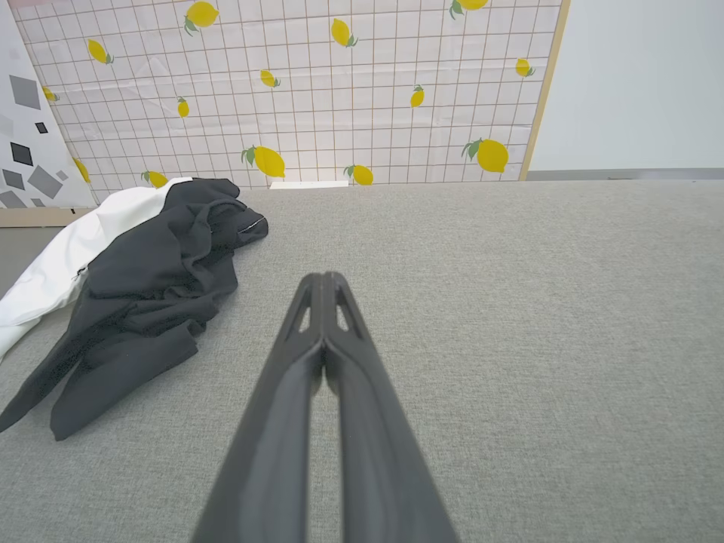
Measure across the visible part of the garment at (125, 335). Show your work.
Real size ≈ 24.5 cm
Edges: (60, 440), (223, 179)
Size in the image = √((223 - 60)² + (440 - 179)²) = 308 px
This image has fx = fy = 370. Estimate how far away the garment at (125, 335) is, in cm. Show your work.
Depth = focal length · real size / size in the image = 370 · 24.5 / 308 = 29.4 cm
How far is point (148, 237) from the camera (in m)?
0.291
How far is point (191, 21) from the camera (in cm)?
80.8
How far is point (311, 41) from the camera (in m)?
0.819
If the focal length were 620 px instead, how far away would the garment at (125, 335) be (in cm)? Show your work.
Depth = focal length · real size / size in the image = 620 · 24.5 / 308 = 49.3 cm
